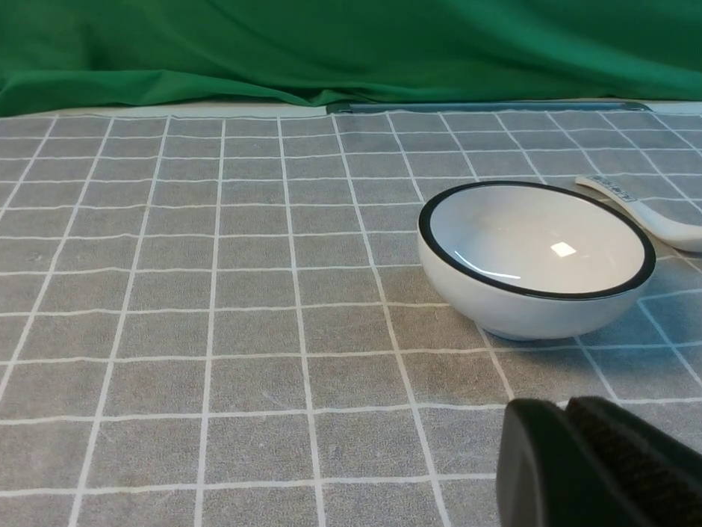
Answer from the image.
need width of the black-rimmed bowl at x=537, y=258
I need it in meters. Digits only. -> 0.11
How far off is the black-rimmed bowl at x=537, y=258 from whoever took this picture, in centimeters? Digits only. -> 37
